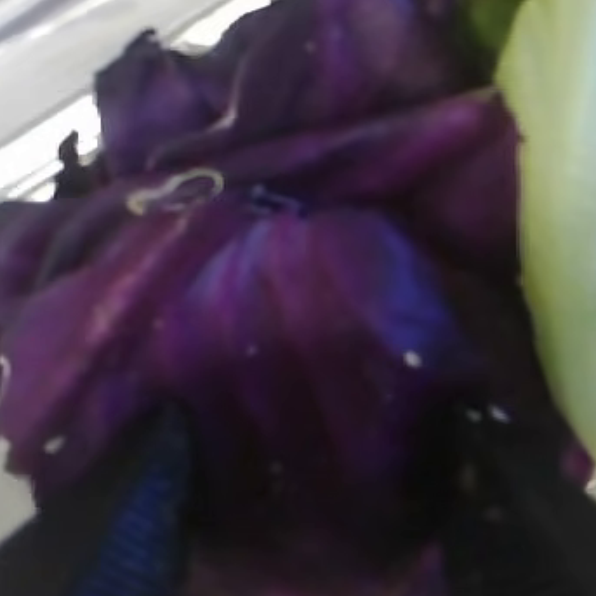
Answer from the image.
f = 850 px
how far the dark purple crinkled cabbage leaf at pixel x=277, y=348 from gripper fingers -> roughly 27 mm
